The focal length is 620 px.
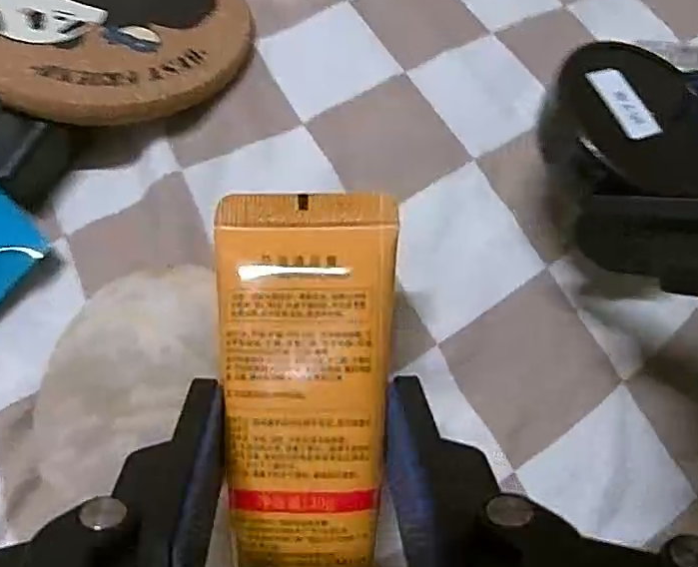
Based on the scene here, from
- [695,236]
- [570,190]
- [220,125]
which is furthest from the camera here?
[220,125]

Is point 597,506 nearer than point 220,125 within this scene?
Yes

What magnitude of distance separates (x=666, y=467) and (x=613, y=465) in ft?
0.055

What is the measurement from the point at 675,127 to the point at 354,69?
0.100 meters

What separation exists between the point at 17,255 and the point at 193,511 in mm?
98

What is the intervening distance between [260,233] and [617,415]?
10.5cm

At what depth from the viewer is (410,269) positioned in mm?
160

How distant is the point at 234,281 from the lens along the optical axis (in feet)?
0.353

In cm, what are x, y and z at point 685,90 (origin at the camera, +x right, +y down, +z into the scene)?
(8.7, -4.7, 13.4)

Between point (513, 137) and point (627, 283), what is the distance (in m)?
0.056

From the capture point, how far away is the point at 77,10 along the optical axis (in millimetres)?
161

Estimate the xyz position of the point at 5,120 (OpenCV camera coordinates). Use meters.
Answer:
(-0.094, -0.044, 0.146)

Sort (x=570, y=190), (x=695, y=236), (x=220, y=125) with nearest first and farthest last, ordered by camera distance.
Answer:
(x=695, y=236) → (x=570, y=190) → (x=220, y=125)

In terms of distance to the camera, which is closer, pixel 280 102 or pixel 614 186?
pixel 614 186

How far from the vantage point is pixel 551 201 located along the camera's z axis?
17.1 centimetres

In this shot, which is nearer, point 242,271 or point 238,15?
point 242,271

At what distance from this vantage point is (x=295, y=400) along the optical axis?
0.110 m

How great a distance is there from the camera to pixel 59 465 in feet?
0.400

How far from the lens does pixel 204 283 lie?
14.4 centimetres

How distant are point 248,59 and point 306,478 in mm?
132

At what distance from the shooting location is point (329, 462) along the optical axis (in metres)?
0.110

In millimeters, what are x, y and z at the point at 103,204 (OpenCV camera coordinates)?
(-68, -22, 160)

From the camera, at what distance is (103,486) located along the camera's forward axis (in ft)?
0.393
